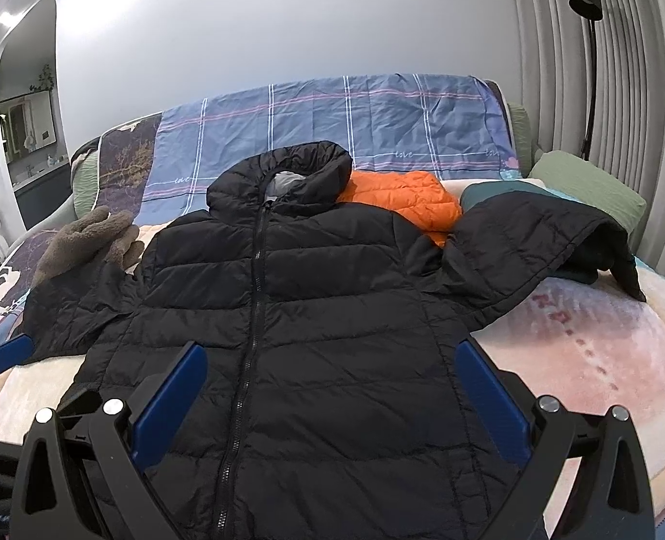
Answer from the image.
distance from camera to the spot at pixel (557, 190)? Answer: About 0.802 m
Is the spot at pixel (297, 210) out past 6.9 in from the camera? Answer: Yes
